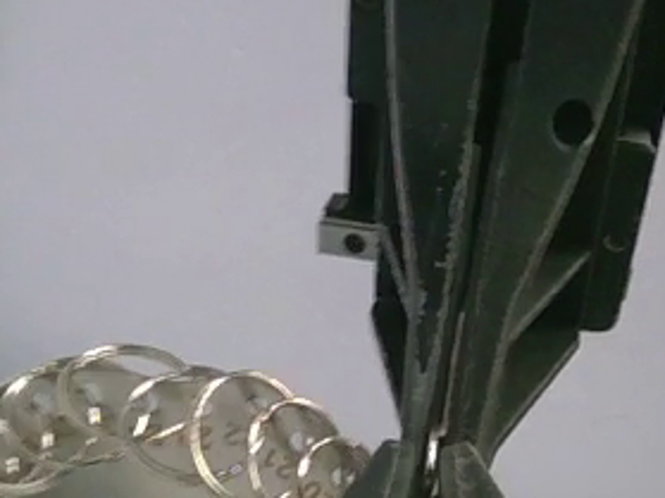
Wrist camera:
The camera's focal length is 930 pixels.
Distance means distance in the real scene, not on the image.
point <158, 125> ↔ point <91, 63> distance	77 mm
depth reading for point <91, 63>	826 mm
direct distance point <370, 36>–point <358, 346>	602 mm
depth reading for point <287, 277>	803 mm
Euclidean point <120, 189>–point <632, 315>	448 mm
